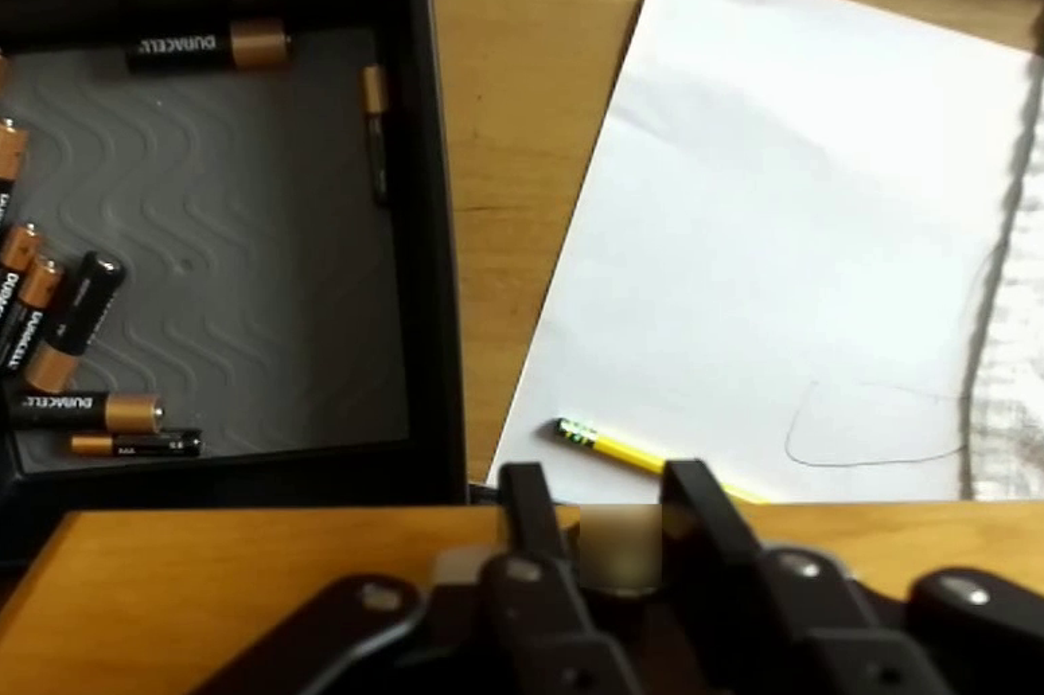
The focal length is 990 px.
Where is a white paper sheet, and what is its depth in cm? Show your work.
Pixel: (758, 320)
Edges: (574, 212), (976, 328)
Apparent span = √((976 - 574)² + (328 - 212)²) = 418 px
True span ≈ 14.7 cm
Distance from the camera = focal length · true span / apparent span = 990 · 14.7 / 418 = 34.8 cm
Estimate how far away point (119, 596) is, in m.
0.163
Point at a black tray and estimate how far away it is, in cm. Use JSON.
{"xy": [327, 417], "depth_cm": 33.9}
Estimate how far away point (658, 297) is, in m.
0.339
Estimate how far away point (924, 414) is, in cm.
35.7
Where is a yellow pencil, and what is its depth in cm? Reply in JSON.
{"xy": [567, 428], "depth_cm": 35.6}
